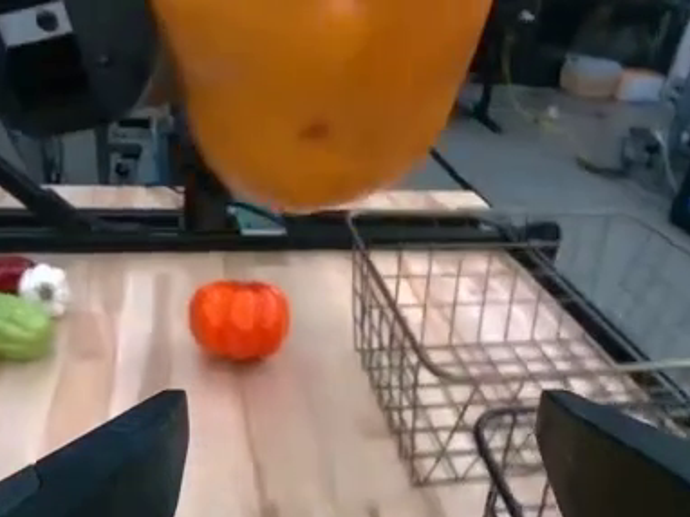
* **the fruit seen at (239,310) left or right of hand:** Left.
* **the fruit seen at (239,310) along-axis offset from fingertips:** 33.8 centimeters.
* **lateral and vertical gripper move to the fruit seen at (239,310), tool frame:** Left: 7.6 centimeters, down: 9.8 centimeters.
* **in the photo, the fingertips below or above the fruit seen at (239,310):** Below.
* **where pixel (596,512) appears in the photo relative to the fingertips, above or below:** Below.
